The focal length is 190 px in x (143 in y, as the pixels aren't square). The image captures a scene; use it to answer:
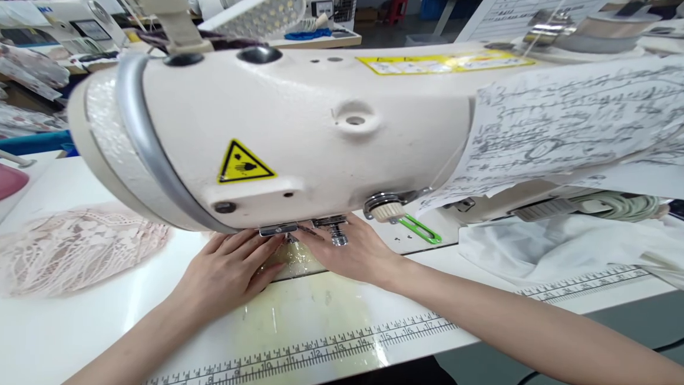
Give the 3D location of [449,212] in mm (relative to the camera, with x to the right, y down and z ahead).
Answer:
(164, 43, 322)

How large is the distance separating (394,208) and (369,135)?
45 mm

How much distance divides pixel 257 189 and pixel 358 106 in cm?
5.4

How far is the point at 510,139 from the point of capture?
0.094 m

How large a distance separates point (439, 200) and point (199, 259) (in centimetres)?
25.8

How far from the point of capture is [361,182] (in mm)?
86

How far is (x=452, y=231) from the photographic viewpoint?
30.3 cm

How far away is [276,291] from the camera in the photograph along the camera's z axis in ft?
0.695

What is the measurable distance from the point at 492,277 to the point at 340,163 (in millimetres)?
307

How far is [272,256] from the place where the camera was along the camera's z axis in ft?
0.790

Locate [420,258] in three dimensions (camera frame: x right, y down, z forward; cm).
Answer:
(10.6, 12.1, 27.2)

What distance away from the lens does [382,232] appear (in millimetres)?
289

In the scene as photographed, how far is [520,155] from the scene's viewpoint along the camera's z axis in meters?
0.103

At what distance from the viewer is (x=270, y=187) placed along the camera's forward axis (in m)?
0.069

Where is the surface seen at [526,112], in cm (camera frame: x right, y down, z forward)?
(7.1, -4.1, 8.9)

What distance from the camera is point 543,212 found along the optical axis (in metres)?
0.232
